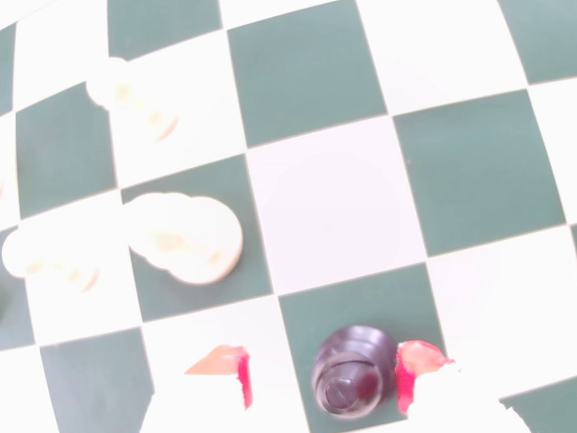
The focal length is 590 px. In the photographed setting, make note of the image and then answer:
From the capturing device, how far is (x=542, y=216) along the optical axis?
13.4 cm

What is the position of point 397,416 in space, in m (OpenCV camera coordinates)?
(0.026, 0.048, 0.134)

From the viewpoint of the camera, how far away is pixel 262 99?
15.1 centimetres

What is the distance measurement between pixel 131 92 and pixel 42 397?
9.1 centimetres

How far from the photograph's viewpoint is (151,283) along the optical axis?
0.150 metres

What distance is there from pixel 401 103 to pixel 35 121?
110mm

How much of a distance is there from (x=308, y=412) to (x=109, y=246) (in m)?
0.068

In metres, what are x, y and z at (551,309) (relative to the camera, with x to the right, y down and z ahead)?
(0.064, 0.022, 0.131)

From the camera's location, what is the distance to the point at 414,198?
141mm

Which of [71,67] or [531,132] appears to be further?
[71,67]

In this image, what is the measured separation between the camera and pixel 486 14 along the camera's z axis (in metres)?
0.144

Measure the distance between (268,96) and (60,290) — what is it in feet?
0.260

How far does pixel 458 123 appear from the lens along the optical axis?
141mm

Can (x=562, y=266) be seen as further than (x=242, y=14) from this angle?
No

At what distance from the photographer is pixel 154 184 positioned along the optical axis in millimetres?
153

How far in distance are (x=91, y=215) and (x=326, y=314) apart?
2.77 inches

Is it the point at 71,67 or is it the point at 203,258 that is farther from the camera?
the point at 71,67

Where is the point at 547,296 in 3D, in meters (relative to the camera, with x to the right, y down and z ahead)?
(0.063, 0.019, 0.132)

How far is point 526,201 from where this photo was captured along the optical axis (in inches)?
5.34

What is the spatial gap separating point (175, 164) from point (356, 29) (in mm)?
60

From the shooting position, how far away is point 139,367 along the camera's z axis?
0.147 m
